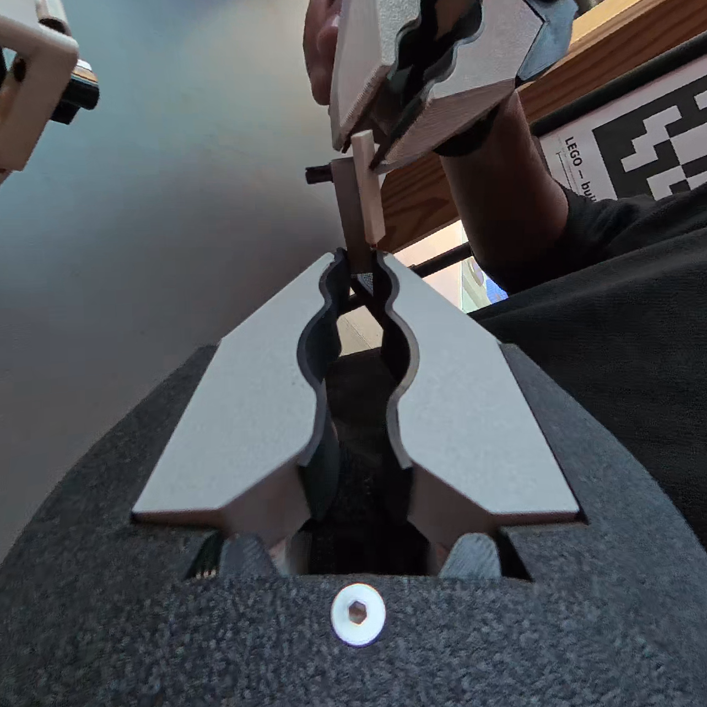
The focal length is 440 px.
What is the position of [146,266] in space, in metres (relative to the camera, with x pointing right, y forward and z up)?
(-0.079, 0.169, 0.034)

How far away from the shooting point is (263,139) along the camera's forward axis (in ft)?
0.856

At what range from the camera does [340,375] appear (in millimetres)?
267

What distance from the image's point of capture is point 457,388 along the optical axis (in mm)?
86

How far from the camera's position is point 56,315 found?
0.138 metres

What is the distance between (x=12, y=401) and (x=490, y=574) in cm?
12.7

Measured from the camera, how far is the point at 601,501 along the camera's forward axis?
6.8 cm

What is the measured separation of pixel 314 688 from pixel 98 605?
29mm

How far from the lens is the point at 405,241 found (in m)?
0.920

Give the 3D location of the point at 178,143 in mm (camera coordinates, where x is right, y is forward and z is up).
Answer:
(-82, 202, 100)

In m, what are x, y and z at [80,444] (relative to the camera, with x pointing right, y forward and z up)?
(-0.079, 0.134, -0.025)

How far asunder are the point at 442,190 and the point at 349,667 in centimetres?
87.1

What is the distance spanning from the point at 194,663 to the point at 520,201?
1.156 feet

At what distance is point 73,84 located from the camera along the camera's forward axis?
10.2 cm

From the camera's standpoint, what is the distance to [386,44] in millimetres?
117

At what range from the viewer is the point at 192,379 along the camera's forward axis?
0.089 m
